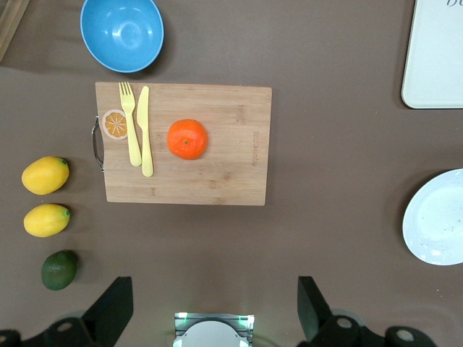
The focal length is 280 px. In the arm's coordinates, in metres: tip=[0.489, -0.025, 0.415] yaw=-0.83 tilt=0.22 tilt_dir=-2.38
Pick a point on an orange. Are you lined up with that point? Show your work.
Orange: at (187, 135)
Spot straight below the gripper: (227, 144)
Offset right in the image ≈ -0.067 m
Offset up in the image ≈ 0.029 m
Image right, in the arm's axes = (cos(yaw), sin(yaw)) = (cos(-0.83), sin(-0.83)) = (0.675, -0.738)
Image up, in the arm's axes = (-sin(yaw), cos(yaw)) = (0.738, 0.675)
Move = offset right × image right + offset up × image up = -0.067 × (0.675, -0.738) + 0.029 × (0.738, 0.675) = (-0.024, 0.069) m
New position = tip + move = (0.489, -0.025) + (-0.024, 0.069) = (0.465, 0.044) m
Distance to move = √((-0.024)² + 0.069²) = 0.073 m
Lined up (within 0.02 m)? 0.073 ≥ 0.02, so no
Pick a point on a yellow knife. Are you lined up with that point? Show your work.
Yellow knife: at (142, 111)
Spot straight below the gripper: (227, 144)
Offset right in the image ≈ -0.159 m
Offset up in the image ≈ 0.067 m
Image right, in the arm's axes = (cos(yaw), sin(yaw)) = (cos(-0.83), sin(-0.83)) = (0.675, -0.738)
Image up, in the arm's axes = (-sin(yaw), cos(yaw)) = (0.738, 0.675)
Move = offset right × image right + offset up × image up = -0.159 × (0.675, -0.738) + 0.067 × (0.738, 0.675) = (-0.058, 0.163) m
New position = tip + move = (0.489, -0.025) + (-0.058, 0.163) = (0.431, 0.138) m
Distance to move = √((-0.058)² + 0.163²) = 0.173 m
Lined up (within 0.02 m)? 0.173 ≥ 0.02, so no
